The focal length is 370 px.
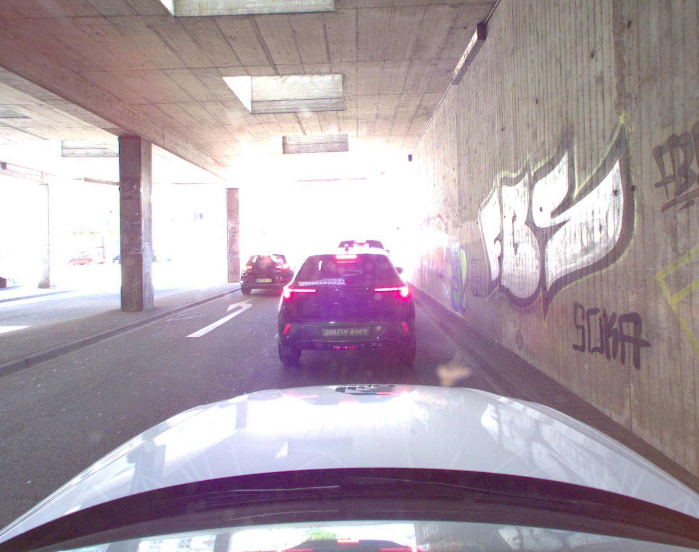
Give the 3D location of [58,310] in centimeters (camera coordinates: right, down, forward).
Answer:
(-769, 85, 1008)

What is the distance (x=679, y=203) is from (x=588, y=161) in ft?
3.40

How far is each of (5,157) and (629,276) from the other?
1771 centimetres

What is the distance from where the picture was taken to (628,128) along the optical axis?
2.59 metres

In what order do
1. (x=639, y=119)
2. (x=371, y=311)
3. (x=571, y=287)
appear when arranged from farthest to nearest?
(x=371, y=311) → (x=571, y=287) → (x=639, y=119)

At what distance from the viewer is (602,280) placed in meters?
3.02

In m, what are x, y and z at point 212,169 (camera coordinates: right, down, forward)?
(-4.75, -3.69, 12.69)

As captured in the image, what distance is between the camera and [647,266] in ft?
8.35

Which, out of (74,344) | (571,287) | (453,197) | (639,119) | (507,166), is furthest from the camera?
(453,197)

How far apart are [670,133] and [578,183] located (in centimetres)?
100

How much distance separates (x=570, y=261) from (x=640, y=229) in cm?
93

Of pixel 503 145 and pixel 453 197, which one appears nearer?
pixel 503 145

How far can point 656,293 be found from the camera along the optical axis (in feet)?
8.11

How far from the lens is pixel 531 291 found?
433cm

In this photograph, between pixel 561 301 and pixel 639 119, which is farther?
pixel 561 301

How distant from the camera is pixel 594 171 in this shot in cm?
299

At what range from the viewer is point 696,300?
218 centimetres

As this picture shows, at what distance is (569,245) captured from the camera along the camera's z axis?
346 centimetres

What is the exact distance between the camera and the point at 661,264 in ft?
7.95

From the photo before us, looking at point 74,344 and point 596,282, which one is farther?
point 74,344

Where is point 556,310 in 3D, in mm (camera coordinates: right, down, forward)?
(2161, 341, 3783)

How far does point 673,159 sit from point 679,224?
414 mm

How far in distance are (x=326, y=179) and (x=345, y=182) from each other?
0.94 metres
